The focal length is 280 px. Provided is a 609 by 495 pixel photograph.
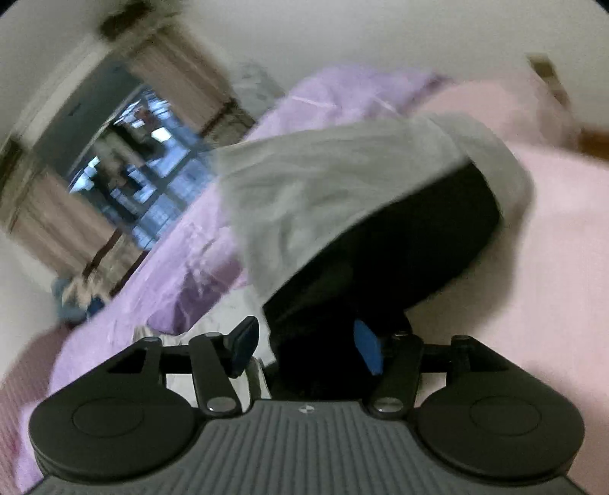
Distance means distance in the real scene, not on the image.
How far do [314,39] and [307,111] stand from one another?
1006 millimetres

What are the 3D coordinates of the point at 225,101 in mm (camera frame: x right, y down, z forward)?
(-684, -1296, 2105)

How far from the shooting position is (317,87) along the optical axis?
0.605 m

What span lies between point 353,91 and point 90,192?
3012 mm

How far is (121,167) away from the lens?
95.17 inches

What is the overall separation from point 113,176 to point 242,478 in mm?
3215

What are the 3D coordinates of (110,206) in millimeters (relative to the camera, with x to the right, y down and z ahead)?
(-2143, -510, 2544)

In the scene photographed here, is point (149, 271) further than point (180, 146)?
No

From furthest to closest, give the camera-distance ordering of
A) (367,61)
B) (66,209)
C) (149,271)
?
1. (66,209)
2. (367,61)
3. (149,271)

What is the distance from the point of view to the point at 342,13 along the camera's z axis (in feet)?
2.925

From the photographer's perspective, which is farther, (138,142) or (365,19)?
(138,142)

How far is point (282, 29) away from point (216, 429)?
5.758 feet

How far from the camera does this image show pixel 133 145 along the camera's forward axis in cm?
241.1

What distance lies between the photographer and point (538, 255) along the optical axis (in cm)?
13.9

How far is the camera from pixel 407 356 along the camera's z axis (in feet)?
0.254

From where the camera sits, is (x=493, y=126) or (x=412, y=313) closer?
(x=412, y=313)

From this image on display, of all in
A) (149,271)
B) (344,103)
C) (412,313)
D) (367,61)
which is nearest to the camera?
(412,313)

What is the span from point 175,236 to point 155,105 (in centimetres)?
269.3

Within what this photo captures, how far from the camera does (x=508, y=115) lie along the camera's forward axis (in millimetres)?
239

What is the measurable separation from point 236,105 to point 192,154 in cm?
108.0

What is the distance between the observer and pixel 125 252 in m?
2.012

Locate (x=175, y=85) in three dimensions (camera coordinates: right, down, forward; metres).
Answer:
(-1.096, -1.410, 1.892)

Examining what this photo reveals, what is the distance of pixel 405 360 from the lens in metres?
0.075
